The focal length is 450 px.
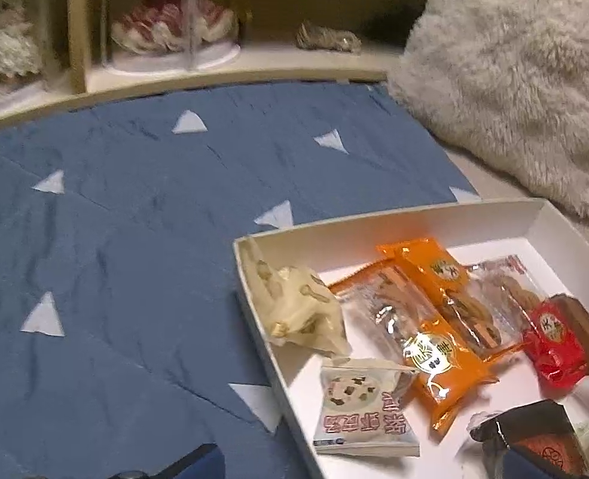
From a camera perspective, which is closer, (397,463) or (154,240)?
(397,463)

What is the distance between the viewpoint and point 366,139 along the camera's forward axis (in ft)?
1.628

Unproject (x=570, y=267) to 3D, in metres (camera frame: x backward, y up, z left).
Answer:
(-0.384, -0.016, -0.272)

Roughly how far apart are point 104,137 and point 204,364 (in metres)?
0.294

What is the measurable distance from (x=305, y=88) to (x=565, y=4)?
0.342 meters

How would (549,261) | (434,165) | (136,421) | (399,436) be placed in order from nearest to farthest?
(399,436), (136,421), (549,261), (434,165)

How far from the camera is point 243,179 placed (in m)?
0.425

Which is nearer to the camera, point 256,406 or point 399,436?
point 399,436

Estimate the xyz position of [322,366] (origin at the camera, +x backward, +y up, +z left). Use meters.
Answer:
(-0.288, -0.084, -0.018)

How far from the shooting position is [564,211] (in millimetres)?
513

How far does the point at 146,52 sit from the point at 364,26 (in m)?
0.460

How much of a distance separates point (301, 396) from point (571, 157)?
440mm

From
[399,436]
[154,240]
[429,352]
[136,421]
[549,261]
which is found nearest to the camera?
[399,436]

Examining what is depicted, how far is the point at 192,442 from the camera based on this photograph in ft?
0.819

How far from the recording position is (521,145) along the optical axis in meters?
0.491

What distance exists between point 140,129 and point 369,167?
9.93 inches

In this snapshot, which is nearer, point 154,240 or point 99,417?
point 99,417

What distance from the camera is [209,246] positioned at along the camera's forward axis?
1.196ft

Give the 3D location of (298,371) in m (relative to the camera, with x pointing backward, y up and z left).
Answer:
(-0.291, -0.088, -0.002)

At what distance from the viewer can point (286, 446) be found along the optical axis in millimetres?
254

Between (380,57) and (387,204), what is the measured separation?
378 mm

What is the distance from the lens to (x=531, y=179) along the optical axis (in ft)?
1.640

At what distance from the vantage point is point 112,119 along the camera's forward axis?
0.474 meters
